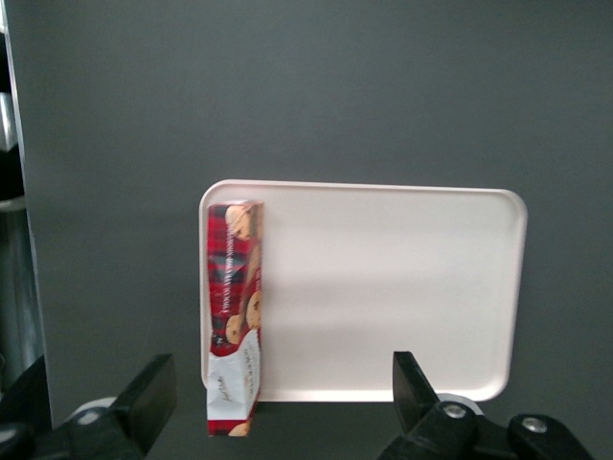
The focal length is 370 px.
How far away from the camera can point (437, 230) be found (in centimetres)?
42.5

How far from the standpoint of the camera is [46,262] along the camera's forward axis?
416 millimetres

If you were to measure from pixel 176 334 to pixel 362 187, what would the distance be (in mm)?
274

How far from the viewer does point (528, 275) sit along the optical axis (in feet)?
1.43

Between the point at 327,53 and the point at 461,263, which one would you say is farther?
the point at 461,263

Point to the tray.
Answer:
(384, 287)

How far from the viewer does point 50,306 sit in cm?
42.3

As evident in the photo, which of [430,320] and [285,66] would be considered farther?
[430,320]

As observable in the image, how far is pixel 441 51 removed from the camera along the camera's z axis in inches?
15.79

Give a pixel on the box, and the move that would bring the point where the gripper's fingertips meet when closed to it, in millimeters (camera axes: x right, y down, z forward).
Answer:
[235, 308], offset (-56, 15, 178)

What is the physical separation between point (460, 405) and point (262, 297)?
33.9 cm

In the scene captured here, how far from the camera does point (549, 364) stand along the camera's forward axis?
45.2 cm

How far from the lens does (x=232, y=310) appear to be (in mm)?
340

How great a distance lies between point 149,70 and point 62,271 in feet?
0.80

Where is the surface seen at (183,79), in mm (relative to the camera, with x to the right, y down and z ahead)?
(-135, -167, 396)

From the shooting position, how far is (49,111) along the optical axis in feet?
1.30

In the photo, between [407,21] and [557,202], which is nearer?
[407,21]

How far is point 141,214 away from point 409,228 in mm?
303

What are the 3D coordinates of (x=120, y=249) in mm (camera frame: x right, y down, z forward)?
(-214, 16, 418)
